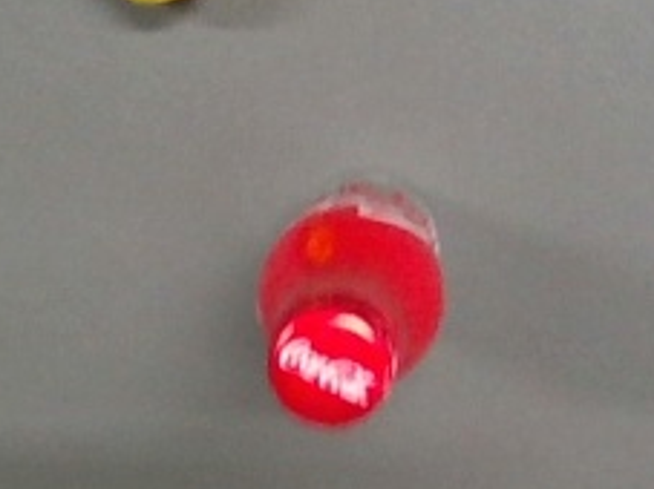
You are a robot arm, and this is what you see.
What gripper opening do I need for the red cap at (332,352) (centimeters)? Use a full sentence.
The span of the red cap at (332,352) from edge to edge is 3 cm.
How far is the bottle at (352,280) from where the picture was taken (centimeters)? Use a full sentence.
The depth at the bottle at (352,280) is 25 cm.
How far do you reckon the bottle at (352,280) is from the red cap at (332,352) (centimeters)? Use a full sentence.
Between the bottle at (352,280) and the red cap at (332,352), the distance is 3 cm.
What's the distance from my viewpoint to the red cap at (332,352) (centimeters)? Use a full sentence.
The photo places the red cap at (332,352) at a depth of 23 cm.
